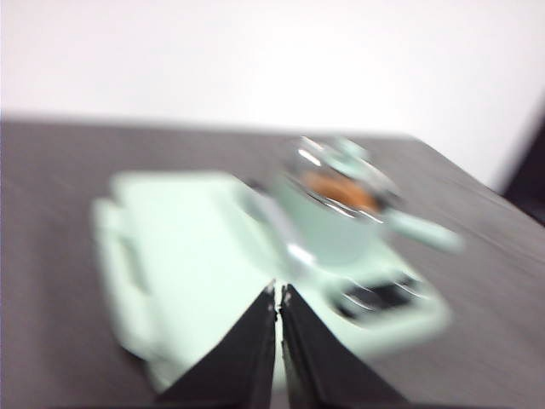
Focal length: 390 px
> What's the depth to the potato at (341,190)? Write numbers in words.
four hundred eighty millimetres
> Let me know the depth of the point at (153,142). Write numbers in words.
six hundred ninety-six millimetres
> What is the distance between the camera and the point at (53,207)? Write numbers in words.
five hundred six millimetres
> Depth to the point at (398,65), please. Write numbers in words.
nine hundred ninety-three millimetres
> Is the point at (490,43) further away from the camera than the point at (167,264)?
yes
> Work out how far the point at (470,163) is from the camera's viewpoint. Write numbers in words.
one thousand four hundred fifty-six millimetres
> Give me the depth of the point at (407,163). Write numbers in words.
nine hundred forty-five millimetres
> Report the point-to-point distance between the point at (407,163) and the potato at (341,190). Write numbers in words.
five hundred twenty-eight millimetres
